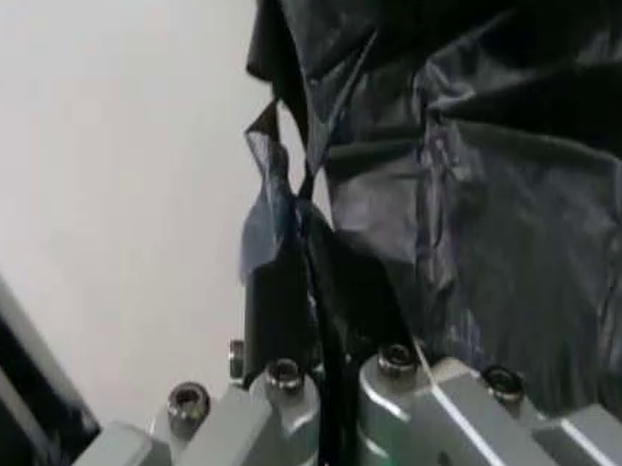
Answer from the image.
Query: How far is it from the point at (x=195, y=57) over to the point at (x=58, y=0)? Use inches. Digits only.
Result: 6
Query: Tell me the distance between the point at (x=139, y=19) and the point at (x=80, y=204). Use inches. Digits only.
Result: 9
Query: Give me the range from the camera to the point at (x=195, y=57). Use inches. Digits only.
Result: 17
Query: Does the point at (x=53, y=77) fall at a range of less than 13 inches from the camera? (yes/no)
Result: No
